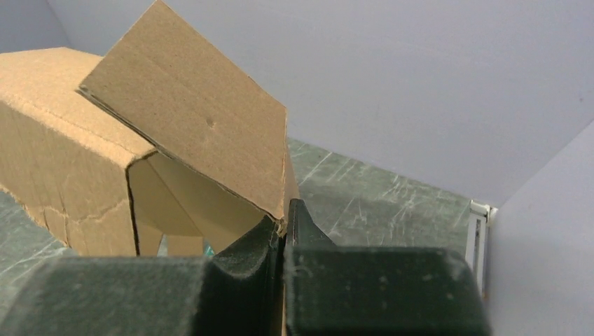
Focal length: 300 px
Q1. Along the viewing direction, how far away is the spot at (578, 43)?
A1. 39.3 centimeters

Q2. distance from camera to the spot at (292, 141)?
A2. 75.0 centimeters

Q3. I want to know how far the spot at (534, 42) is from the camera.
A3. 41.2 centimeters

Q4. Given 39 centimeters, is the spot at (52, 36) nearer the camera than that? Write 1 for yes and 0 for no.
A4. 0

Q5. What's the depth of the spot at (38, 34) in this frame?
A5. 78.4 centimeters

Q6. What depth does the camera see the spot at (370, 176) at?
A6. 69.4 centimeters

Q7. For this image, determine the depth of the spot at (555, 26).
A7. 39.1 centimeters

